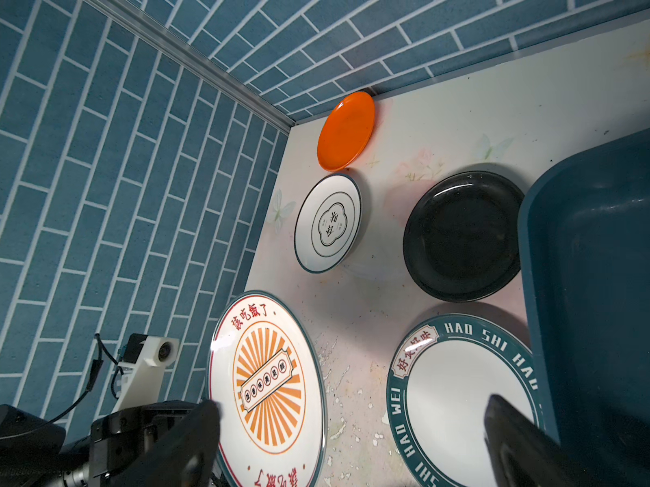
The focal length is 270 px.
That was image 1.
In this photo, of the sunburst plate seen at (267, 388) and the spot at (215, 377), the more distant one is the spot at (215, 377).
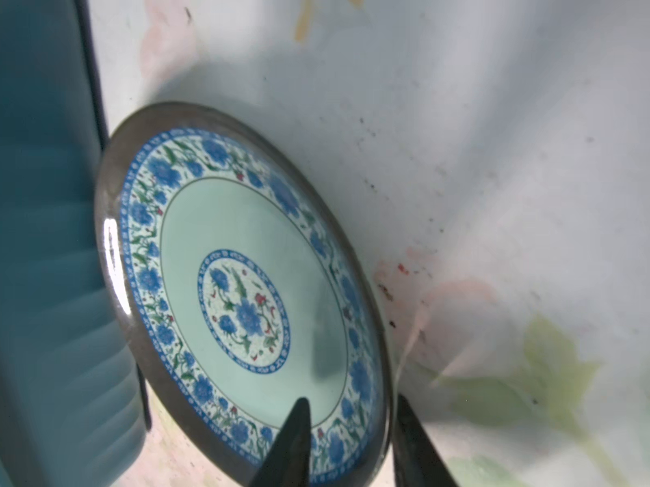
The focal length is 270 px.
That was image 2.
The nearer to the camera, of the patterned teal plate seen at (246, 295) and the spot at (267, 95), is the spot at (267, 95).
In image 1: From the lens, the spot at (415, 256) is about 35.3cm away.
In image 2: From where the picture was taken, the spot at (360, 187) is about 8.0cm away.
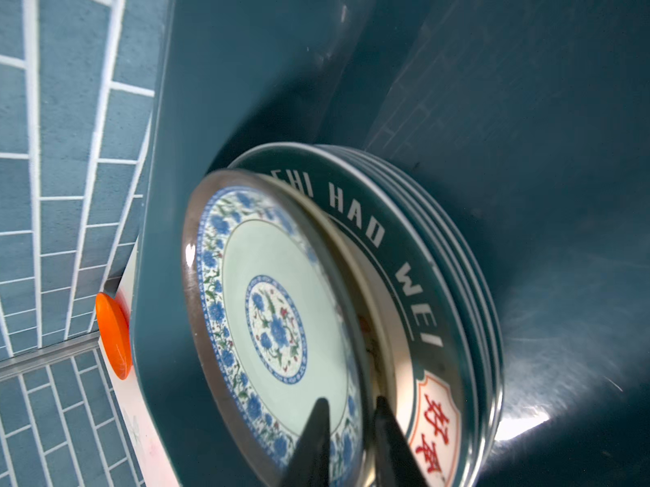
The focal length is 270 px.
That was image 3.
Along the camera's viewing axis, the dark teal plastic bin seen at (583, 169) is 8.7cm out.
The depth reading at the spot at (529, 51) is 9.4cm.
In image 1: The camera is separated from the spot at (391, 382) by 33.5cm.
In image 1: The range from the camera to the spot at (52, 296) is 55.4cm.
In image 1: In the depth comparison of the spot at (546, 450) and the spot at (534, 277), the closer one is the spot at (546, 450).
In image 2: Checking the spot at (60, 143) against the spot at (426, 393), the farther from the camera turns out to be the spot at (60, 143).
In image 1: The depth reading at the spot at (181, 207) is 67.1cm.
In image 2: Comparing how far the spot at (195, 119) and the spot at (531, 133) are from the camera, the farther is the spot at (195, 119).
